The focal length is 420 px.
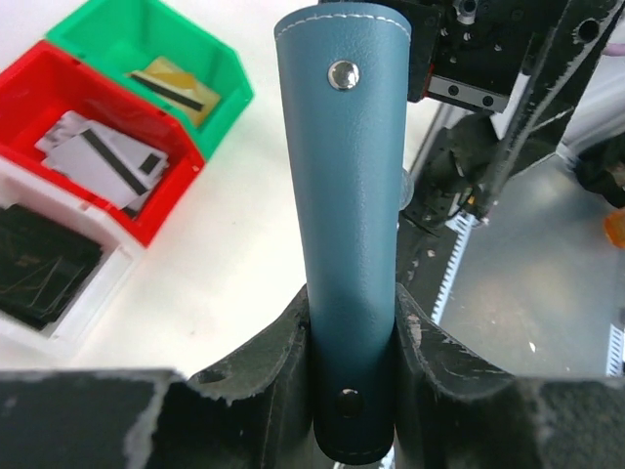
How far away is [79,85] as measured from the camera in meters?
0.451

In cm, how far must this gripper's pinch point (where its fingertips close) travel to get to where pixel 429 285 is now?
46.7

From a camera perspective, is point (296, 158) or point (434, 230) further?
point (434, 230)

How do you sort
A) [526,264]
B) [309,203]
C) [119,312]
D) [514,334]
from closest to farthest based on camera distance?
[309,203]
[119,312]
[514,334]
[526,264]

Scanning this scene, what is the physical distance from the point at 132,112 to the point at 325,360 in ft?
1.409

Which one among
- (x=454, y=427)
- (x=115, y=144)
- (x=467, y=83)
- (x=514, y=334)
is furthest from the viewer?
(x=514, y=334)

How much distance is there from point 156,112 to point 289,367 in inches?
16.72

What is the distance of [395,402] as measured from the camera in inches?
4.20

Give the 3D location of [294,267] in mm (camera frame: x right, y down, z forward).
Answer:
(-21, 40, 528)

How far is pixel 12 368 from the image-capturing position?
402 millimetres

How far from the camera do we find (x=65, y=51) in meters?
0.433

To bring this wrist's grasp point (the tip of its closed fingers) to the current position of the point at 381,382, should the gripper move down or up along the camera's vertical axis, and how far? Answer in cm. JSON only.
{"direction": "down", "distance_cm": 1.8}

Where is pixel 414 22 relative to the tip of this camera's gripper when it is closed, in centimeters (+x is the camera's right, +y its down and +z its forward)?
(3.7, -12.6, 6.0)

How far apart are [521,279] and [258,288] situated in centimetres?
43.4

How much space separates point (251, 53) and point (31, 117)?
0.284 m

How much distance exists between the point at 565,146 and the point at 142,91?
2.612 ft

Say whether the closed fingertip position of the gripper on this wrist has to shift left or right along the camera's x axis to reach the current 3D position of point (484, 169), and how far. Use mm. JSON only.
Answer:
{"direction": "right", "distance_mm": 214}

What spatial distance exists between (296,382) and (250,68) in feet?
1.912

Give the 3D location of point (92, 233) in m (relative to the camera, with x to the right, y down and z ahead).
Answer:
(-0.208, -0.001, 0.426)

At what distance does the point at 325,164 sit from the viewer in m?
0.091

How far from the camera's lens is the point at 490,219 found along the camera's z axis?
675 mm

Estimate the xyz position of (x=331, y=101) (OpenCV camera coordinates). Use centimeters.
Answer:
(0.4, -2.8, 8.9)

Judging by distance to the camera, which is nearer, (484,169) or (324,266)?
(324,266)

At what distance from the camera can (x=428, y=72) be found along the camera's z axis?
22.2cm

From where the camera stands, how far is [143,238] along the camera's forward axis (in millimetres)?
438

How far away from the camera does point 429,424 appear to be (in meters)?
0.057

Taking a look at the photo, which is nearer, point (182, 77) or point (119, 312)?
point (119, 312)
